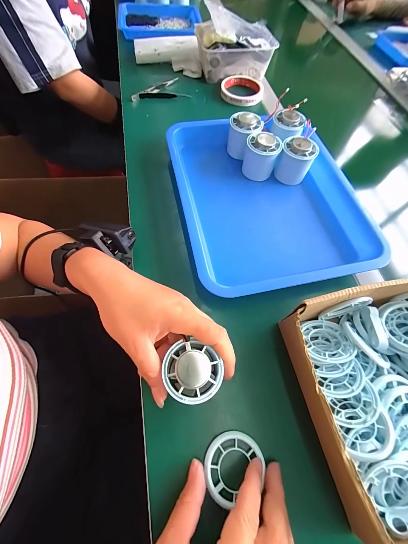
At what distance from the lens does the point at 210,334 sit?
203 mm

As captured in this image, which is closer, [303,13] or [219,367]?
[219,367]

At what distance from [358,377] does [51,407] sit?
1.364 feet

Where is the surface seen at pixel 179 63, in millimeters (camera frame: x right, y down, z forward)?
(-56, -482, 521)

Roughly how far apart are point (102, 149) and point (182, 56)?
39.1 cm

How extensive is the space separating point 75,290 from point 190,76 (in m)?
0.565

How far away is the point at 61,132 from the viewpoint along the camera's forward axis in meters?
0.710

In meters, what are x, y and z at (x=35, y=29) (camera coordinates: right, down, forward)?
(-0.315, -0.454, 0.422)

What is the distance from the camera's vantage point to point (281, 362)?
0.269 meters

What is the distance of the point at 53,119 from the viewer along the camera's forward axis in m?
0.670

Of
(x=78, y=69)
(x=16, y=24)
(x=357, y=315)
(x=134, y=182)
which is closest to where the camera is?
(x=357, y=315)

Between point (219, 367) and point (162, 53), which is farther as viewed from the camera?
point (162, 53)

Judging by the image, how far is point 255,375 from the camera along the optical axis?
0.859 ft

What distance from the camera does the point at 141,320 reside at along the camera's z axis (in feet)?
0.656

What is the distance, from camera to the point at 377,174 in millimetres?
972

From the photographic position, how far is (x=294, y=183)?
1.247 ft

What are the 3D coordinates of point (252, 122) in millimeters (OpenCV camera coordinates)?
(78, -239, 359)

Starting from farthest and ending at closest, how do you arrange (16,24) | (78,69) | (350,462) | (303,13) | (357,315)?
1. (303,13)
2. (78,69)
3. (16,24)
4. (357,315)
5. (350,462)

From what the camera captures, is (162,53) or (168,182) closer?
(168,182)

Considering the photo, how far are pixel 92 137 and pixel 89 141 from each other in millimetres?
25

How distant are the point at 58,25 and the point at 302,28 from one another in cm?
97.3

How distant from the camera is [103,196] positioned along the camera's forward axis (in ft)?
2.560

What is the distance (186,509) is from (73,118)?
2.844 ft
